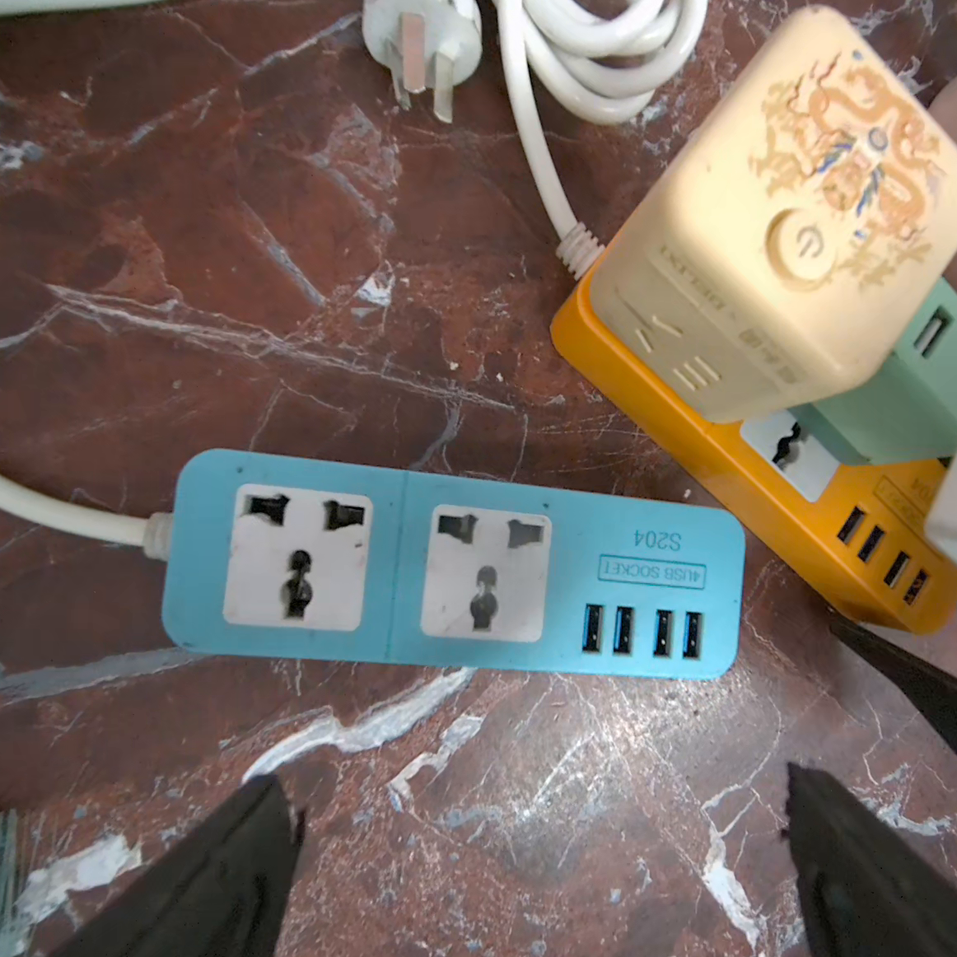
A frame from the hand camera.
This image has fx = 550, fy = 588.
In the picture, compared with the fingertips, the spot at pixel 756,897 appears lower.
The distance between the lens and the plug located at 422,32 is 0.160 m.
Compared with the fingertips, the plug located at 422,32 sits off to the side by 0.033 m left.
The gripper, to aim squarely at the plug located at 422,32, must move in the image up.
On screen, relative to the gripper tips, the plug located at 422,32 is higher.
